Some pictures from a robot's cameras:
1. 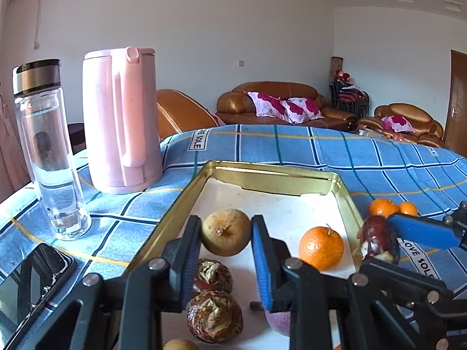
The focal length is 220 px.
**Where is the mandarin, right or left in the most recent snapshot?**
right

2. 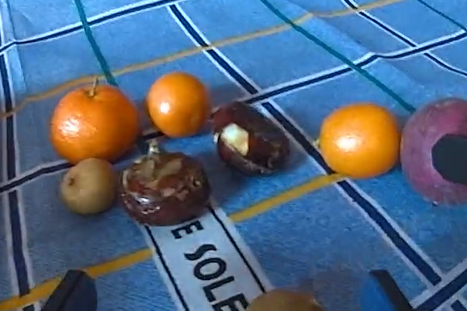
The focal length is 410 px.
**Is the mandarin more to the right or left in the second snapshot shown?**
left

